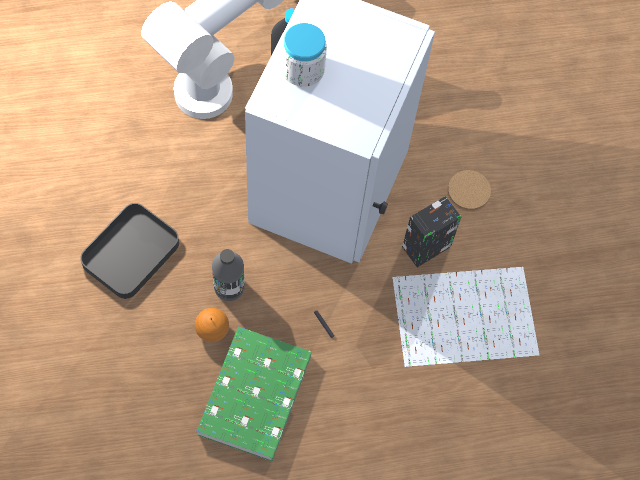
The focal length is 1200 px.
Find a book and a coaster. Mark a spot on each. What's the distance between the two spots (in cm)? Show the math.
Book: pixel (254, 394), depth ≈ 252.1 cm
Coaster: pixel (469, 189), depth ≈ 277.2 cm
Difference across the image ≈ 65.3 cm
Depth difference = 277.2 - 252.1 = 25.1 cm
Total distance = sqrt(difference across the image^2 + depth difference^2) = sqrt(65.3^2 + 25.1^2) = 70.0 cm
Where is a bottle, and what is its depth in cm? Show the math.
Position in the image: (228, 275)
Opposite edges: (213, 275), (243, 274)
Apparent span = sqrt((243 - 213)^2 + (275 - 274)^2) = 30 px
Real span ≈ 6.3 cm
Distance from the camera = focal length * real span / apparent span = 1200 * 6.3 / 30 = 252.0 cm
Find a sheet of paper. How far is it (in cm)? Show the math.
Position in the image: (464, 316)
Opposite edges: (399, 321), (530, 310)
Apparent span = sqrt((530 - 399)^2 + (321 - 310)^2) = 131 px
Real span ≈ 29.2 cm
Distance from the camera = focal length * real span / apparent span = 1200 * 29.2 / 131 = 267.5 cm
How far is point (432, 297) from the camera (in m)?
2.66
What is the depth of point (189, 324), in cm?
261.4
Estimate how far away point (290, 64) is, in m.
2.23
